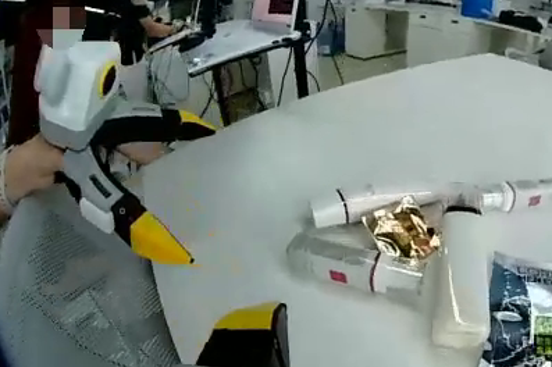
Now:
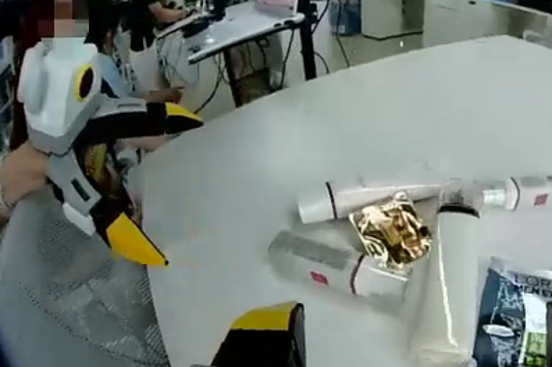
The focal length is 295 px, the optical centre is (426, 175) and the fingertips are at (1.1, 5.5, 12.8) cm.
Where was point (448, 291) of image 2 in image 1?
[460, 284]
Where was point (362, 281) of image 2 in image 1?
[380, 277]
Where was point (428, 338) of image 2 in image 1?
[447, 326]
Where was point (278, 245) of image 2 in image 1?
[296, 245]
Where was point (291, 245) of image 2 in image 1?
[309, 245]
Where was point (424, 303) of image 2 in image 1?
[439, 296]
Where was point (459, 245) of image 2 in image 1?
[467, 243]
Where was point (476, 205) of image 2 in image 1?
[477, 206]
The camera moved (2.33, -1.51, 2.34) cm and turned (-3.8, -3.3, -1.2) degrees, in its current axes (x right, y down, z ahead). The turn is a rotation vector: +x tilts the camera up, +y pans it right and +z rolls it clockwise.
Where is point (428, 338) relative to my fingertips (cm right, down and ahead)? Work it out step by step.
In image 1: (447, 326)
Lens distortion: too large to triangulate
Depth: about 16.5 cm
Right of the camera: about 0.1 cm
Down from the camera: about 10.2 cm
Offset = (right, down, depth) - fingertips = (0.1, 10.2, 16.5) - (1.1, 5.5, 12.8) = (-1.0, 4.7, 3.7) cm
Would the fingertips close on that exact spot? no
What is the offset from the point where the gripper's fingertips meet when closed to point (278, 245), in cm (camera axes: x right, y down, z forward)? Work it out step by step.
In image 1: (296, 245)
Lens distortion: too large to triangulate
Depth: about 22.0 cm
Right of the camera: about -12.4 cm
Down from the camera: about 5.8 cm
Offset = (right, down, depth) - fingertips = (-12.4, 5.8, 22.0) - (1.1, 5.5, 12.8) = (-13.5, 0.3, 9.2) cm
Would the fingertips close on that exact spot? no
